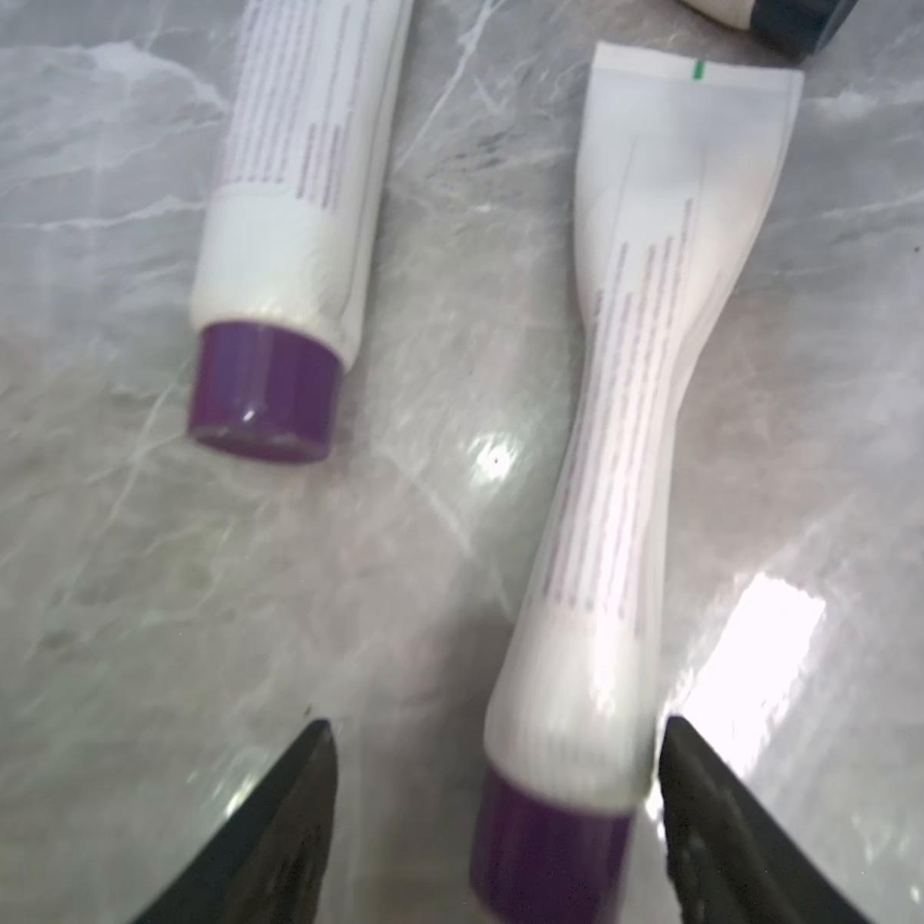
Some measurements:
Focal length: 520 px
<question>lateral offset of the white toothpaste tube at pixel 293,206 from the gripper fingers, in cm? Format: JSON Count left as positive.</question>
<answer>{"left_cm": 4.4}</answer>
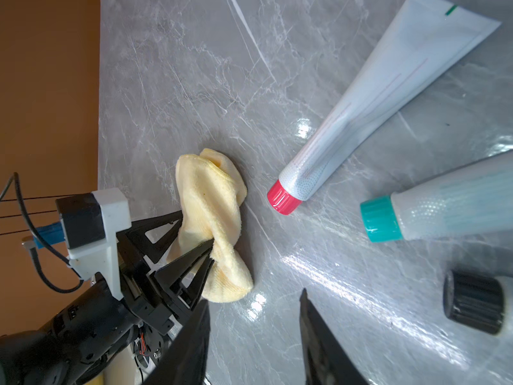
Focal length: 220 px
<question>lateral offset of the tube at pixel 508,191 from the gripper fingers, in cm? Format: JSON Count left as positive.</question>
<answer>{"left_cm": -12.4}</answer>
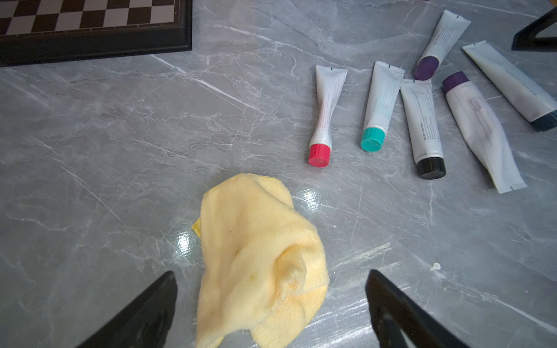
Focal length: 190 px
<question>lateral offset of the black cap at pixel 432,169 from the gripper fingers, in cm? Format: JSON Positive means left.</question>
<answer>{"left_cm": -20.7}</answer>
